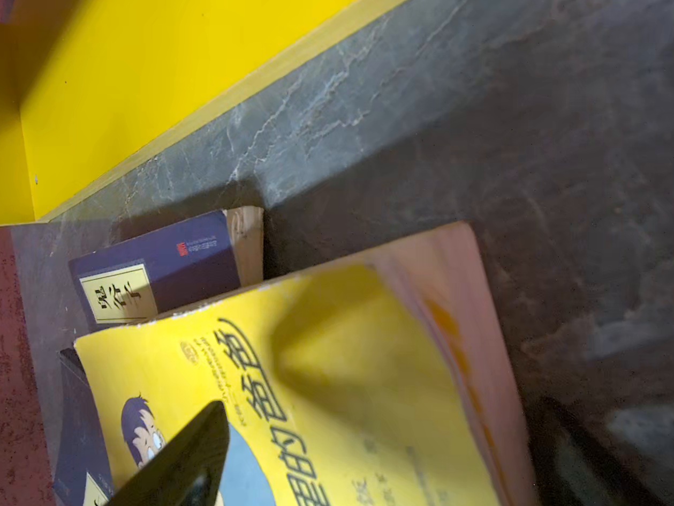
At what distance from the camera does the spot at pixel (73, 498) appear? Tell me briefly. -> That's 38.8 centimetres.
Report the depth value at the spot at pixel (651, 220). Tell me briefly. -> I'd say 7.1 centimetres.
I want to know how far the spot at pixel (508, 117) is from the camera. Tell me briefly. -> It's about 8.8 centimetres away.
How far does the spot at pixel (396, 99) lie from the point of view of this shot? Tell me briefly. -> Roughly 11.0 centimetres from the viewpoint.
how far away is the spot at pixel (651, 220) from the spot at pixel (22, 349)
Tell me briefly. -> About 78.7 centimetres, straight-line.
